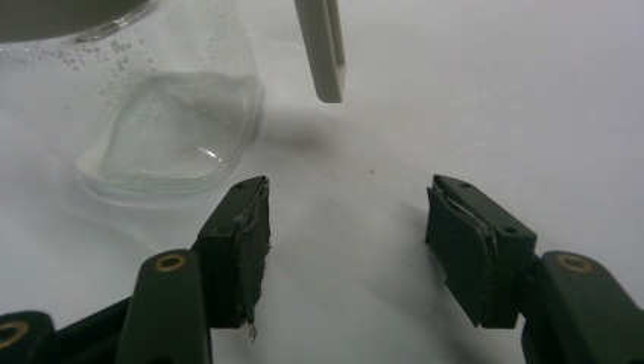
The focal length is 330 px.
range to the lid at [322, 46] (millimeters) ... 95
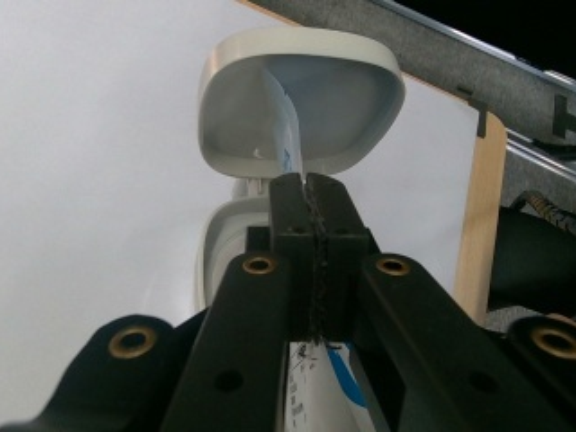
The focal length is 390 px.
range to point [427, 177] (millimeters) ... 345
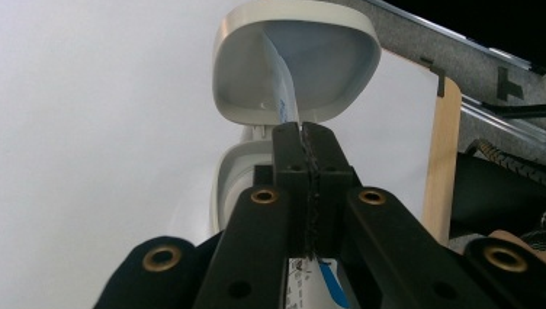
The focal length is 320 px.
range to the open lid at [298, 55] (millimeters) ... 142
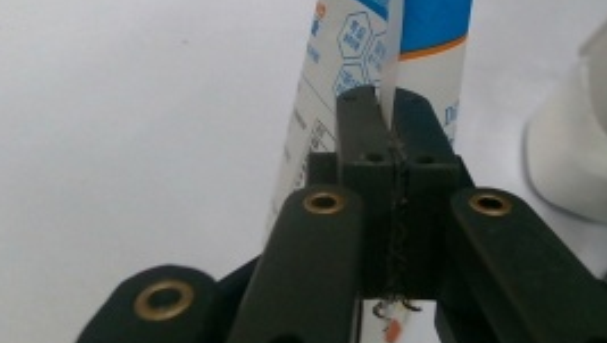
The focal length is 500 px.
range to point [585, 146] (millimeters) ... 234
